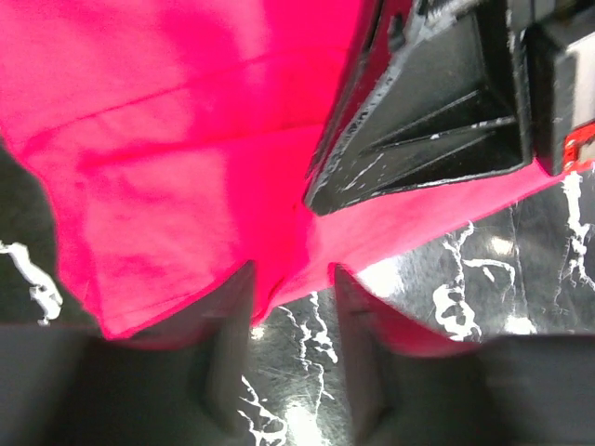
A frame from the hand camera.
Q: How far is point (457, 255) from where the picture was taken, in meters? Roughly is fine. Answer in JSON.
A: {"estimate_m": 0.24}
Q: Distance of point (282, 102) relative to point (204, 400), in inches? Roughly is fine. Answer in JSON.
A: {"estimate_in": 6}
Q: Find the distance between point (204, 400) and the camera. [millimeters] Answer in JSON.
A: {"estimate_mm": 70}
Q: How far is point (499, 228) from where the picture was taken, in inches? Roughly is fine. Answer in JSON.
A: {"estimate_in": 9}
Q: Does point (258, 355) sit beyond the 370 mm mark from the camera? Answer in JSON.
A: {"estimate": false}
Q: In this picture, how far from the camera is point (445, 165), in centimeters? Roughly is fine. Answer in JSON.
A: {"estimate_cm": 13}
